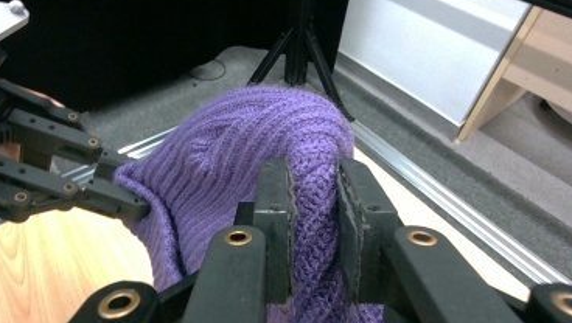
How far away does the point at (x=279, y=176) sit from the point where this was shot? 0.09 meters
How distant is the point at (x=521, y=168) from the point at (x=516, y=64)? 0.43 meters
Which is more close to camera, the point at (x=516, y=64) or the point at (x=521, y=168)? the point at (x=516, y=64)
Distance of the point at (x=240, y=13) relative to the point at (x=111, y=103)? 0.72 meters
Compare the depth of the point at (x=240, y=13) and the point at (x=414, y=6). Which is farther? the point at (x=240, y=13)
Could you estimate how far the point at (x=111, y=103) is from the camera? 1.46 meters
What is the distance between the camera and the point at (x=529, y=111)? 1.59 meters
